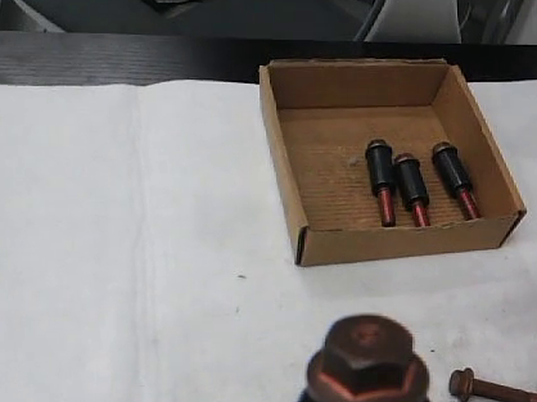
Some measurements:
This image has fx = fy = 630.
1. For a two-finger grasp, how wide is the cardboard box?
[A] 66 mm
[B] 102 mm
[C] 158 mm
[C]
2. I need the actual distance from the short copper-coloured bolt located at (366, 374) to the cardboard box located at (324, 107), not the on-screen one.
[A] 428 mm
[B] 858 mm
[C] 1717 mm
[A]
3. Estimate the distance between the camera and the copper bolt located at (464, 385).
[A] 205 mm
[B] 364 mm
[B]
